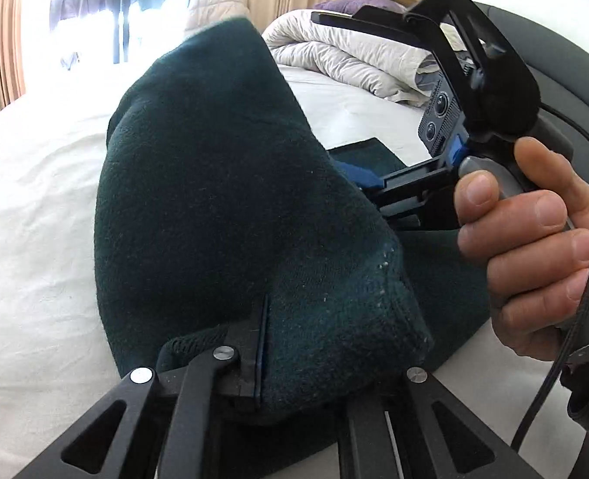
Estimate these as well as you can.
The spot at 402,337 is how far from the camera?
0.071 m
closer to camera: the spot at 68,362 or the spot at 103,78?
The spot at 68,362
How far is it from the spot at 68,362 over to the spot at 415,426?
0.188 m
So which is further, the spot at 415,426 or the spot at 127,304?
The spot at 127,304
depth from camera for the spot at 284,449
0.110 m
